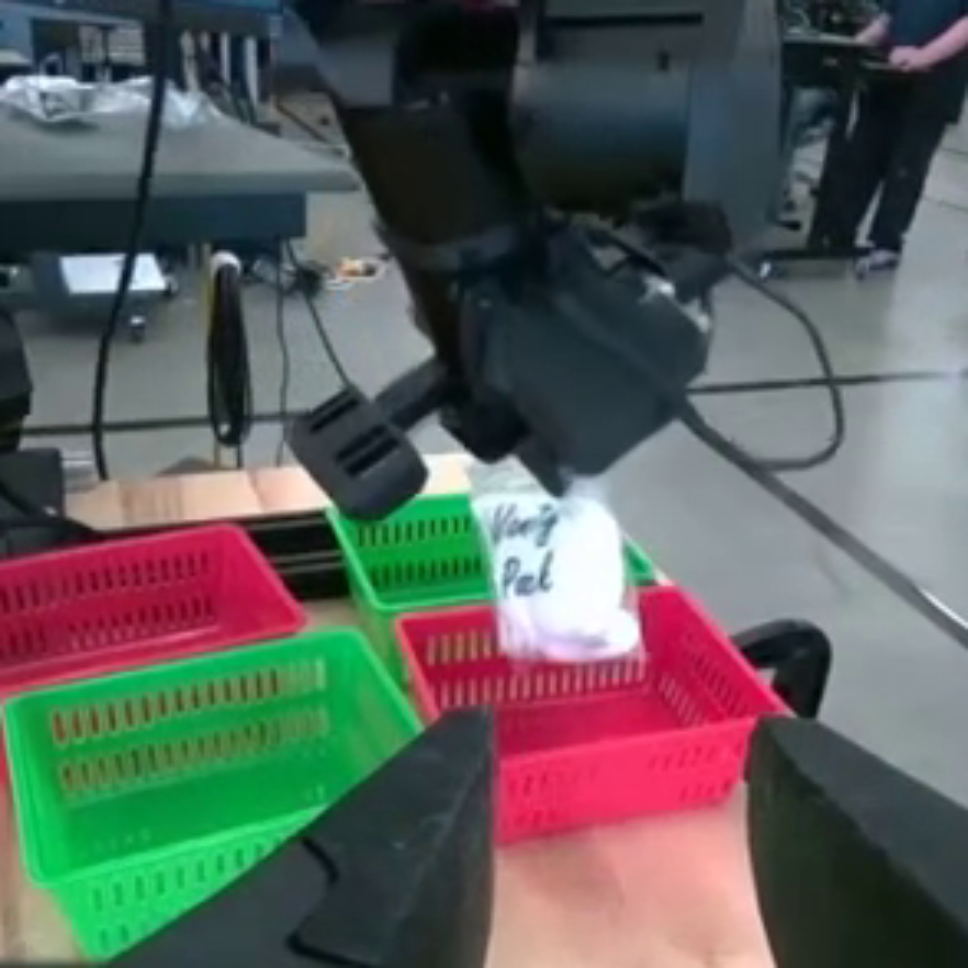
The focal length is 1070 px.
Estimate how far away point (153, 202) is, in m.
0.959
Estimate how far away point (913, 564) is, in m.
2.699
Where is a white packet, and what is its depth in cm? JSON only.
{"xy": [554, 538], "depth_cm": 46.6}
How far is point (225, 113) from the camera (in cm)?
119.1
